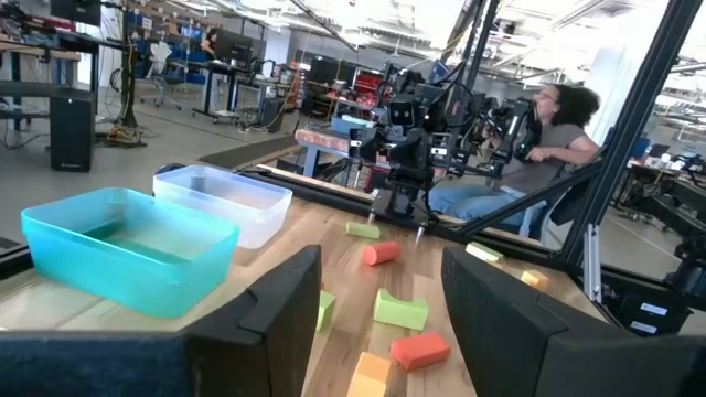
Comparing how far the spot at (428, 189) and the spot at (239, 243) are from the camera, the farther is the spot at (428, 189).
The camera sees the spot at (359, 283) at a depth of 19.7 inches.
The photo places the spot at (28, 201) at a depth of 88.6 inches.
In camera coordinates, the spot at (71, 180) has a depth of 104.7 inches.
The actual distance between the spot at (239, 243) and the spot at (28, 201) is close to 101.5 inches.
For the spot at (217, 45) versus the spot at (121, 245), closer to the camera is the spot at (121, 245).
